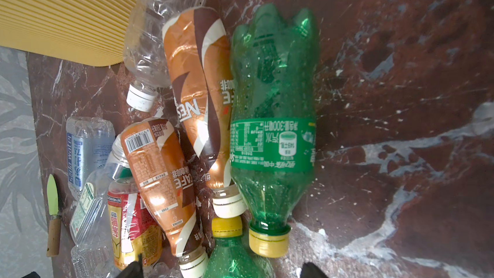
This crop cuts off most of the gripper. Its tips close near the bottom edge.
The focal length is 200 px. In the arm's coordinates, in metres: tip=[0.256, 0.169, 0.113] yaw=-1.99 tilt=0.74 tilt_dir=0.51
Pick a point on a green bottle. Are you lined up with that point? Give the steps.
Green bottle: pixel (275, 47)
Where the gripper would land if it went straight down: (265, 229)
Error right in the image: about 0.009 m
Error up in the image: about 0.115 m
Image right, in the arm's axes = (cos(yaw), sin(yaw)) = (cos(-1.99), sin(-1.99)) = (-0.407, -0.913)
Image up, in the arm's axes = (-sin(yaw), cos(yaw)) = (0.913, -0.407)
Move = error right * image right + error up * image up = 0.009 * (-0.407, -0.913) + 0.115 * (0.913, -0.407) = (0.101, -0.055) m
New position = tip + move = (0.256, 0.169) + (0.101, -0.055) = (0.357, 0.114) m
Length of the move = sqrt(0.101^2 + (-0.055)^2) = 0.115 m
Lined up (within 0.02 m)? 0.115 >= 0.02, so no
